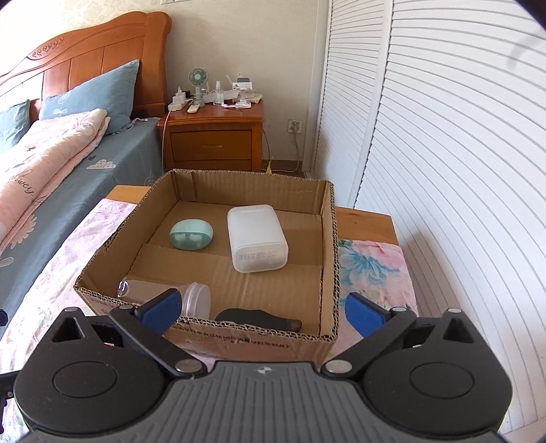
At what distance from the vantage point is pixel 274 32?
1.042 metres

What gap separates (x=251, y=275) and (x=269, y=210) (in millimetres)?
86

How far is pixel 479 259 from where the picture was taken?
0.275 m

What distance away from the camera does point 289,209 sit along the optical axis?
0.397 m

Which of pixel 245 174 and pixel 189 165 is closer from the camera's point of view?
pixel 245 174

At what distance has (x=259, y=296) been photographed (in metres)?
0.275

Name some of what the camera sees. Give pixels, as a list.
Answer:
- open brown cardboard box (329, 259)

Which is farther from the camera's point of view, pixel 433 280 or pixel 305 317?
pixel 433 280

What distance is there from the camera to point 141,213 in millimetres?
315

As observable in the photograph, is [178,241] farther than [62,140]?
No

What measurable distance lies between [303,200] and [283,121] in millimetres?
1205

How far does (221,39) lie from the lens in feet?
3.455

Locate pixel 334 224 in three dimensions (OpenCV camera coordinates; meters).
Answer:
(0.079, -0.011, 0.279)

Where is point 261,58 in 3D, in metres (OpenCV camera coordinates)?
(-0.018, -0.959, 1.147)

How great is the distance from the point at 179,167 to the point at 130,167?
0.352 metres

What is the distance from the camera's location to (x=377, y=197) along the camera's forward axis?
0.642m

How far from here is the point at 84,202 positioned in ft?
1.949

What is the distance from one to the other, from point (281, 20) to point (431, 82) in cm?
109.2
